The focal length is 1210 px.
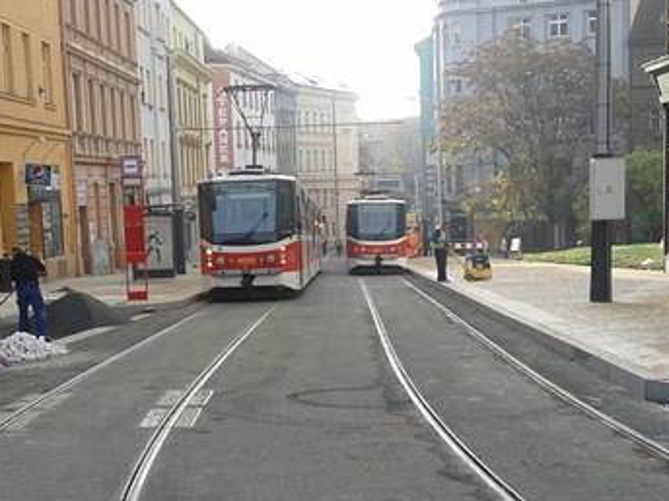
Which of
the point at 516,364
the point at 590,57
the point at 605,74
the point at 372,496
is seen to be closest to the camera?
the point at 372,496

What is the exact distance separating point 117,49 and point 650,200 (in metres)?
25.3

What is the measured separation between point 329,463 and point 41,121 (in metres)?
31.3

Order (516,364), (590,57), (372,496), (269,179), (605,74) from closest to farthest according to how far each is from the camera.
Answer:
(372,496), (516,364), (605,74), (269,179), (590,57)

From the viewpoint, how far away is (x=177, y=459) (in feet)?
29.4

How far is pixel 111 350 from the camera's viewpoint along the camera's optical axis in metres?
17.9

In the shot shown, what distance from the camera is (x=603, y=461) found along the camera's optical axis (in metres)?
8.83

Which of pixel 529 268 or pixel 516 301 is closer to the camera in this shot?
pixel 516 301

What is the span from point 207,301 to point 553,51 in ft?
111

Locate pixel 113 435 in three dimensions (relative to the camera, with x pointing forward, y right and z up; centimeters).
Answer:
(1007, -185, -156)

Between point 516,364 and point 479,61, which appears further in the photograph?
point 479,61

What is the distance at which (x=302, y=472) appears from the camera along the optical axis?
8.38 meters

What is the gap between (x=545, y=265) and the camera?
141 ft

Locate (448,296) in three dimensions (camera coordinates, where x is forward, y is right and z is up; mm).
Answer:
(30800, 2884, -1164)

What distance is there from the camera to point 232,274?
29.4m

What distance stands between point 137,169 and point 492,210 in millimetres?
37032

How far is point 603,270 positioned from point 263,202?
33.1ft

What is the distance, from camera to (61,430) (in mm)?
10455

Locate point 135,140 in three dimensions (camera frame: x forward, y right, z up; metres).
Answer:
(54.86, -8.98, 4.93)

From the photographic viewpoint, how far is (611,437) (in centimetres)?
981

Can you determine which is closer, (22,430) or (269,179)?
(22,430)

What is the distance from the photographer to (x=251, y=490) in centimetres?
785

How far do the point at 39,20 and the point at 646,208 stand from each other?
31.0 m
